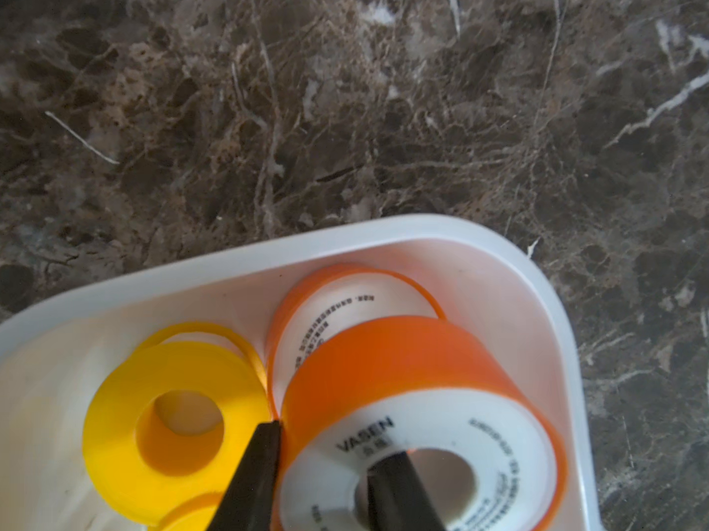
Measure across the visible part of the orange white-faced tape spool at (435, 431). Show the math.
Physical span: about 6.2 cm
Opposite edges: (283, 431), (555, 431)
Span in pixels = 555 - 283 = 272 px
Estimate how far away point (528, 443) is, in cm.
7.4
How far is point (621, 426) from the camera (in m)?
0.187
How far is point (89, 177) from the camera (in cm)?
12.4
